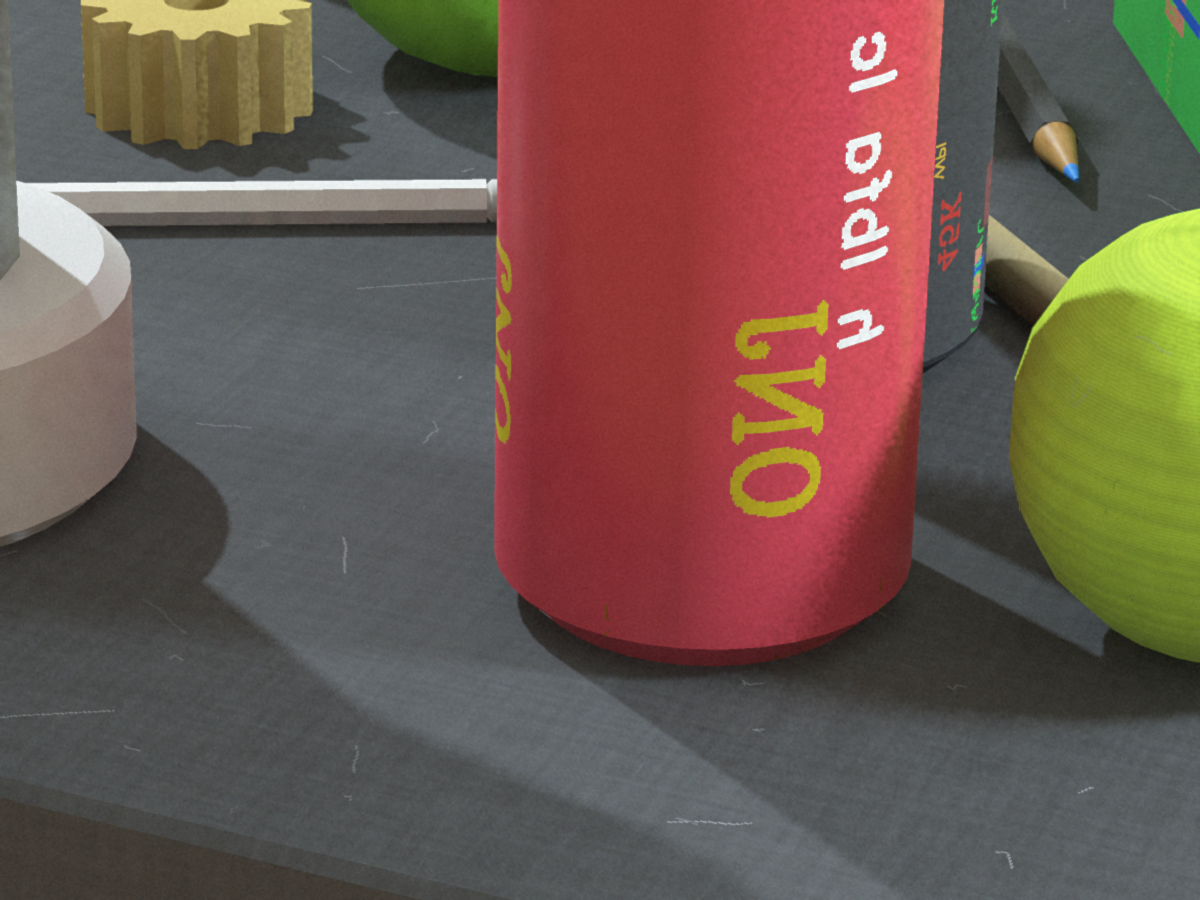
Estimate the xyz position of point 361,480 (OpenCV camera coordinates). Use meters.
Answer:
(-0.037, 0.005, 0.642)

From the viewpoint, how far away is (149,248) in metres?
0.723

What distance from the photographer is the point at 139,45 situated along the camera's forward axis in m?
0.758

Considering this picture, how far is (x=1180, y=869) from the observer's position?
54.3cm

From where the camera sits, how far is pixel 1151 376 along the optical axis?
561 millimetres

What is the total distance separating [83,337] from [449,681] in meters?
0.080

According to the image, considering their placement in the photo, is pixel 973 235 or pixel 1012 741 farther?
pixel 973 235

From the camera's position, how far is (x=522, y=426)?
58.4 centimetres

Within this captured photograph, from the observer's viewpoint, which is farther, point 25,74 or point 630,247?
point 25,74

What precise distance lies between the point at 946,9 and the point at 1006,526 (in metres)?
0.083

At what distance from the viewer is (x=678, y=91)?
1.792 feet

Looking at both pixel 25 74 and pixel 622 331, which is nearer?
pixel 622 331

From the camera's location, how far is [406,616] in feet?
1.976

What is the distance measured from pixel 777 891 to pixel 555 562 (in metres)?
0.071

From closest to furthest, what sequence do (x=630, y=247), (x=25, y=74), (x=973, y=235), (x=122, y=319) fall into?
(x=630, y=247), (x=122, y=319), (x=973, y=235), (x=25, y=74)

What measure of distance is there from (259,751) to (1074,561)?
4.60 inches

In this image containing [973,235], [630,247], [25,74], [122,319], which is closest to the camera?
[630,247]

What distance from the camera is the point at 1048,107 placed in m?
0.768

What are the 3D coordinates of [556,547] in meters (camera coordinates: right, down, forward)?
(-0.006, 0.014, 0.585)

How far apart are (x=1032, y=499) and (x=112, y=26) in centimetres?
25.2

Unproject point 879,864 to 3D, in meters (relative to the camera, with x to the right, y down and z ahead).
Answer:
(0.037, 0.055, 0.543)

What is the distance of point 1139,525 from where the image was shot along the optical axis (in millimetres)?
563

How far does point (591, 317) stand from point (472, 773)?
65 mm
